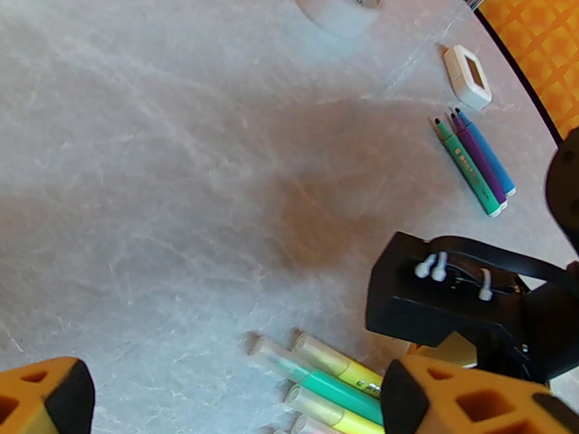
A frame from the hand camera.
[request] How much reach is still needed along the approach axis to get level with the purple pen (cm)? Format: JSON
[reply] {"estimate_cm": 31.5}
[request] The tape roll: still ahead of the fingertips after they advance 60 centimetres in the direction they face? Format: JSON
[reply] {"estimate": false}
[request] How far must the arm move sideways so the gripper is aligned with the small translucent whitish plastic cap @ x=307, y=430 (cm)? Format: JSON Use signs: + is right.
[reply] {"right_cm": 5.5}
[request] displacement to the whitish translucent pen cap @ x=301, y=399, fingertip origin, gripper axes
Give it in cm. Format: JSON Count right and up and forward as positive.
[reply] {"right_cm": 5.3, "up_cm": -15.3, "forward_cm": 7.9}
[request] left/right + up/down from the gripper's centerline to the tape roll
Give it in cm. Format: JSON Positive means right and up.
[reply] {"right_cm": 13.4, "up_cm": 2.8}
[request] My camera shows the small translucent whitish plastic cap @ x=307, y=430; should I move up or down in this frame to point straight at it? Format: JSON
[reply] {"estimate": "down"}
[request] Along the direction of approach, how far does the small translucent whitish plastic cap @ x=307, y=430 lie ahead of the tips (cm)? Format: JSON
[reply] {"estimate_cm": 6.1}
